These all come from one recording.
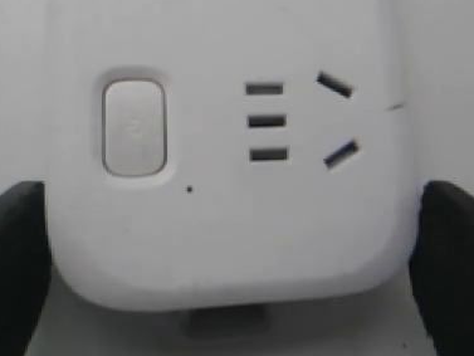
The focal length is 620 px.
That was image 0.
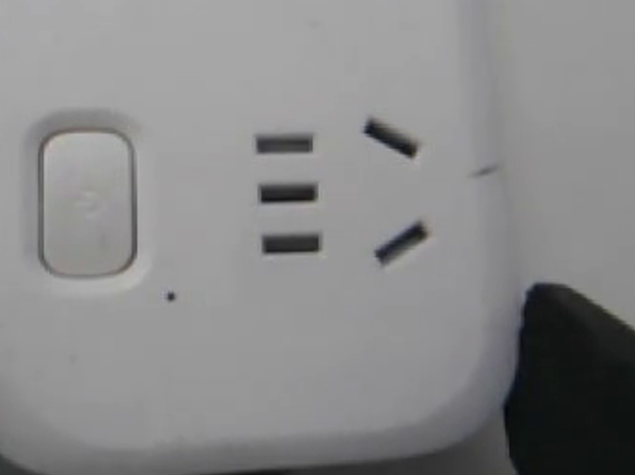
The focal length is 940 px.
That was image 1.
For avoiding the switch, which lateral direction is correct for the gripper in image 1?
right

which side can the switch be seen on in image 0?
left

